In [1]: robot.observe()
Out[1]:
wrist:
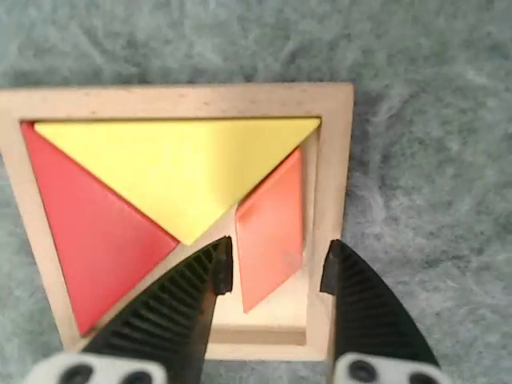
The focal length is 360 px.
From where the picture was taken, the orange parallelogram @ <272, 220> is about 13.2 centimetres away.
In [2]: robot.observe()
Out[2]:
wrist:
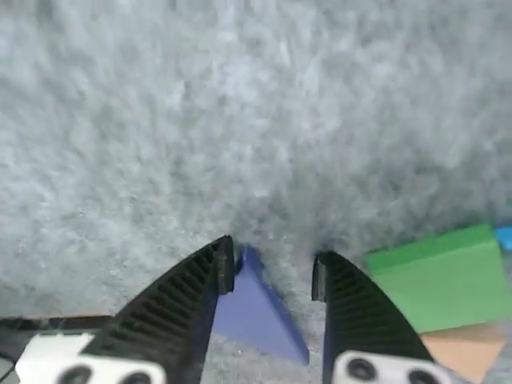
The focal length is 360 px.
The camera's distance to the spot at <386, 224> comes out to 11.3 centimetres.
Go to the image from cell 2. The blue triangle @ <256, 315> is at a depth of 14.5 centimetres.
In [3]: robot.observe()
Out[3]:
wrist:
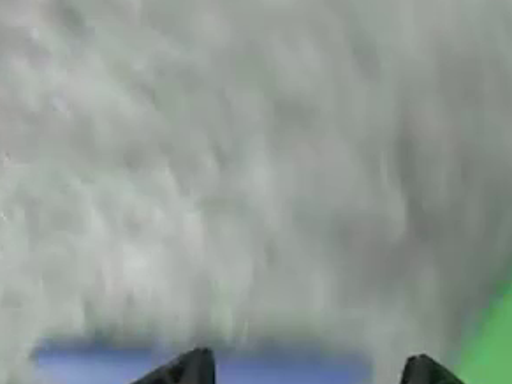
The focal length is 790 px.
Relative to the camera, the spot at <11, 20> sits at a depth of 15.1 centimetres.
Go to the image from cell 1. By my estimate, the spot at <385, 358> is 7.8 centimetres from the camera.
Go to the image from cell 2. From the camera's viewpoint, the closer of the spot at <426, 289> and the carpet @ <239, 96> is the carpet @ <239, 96>.
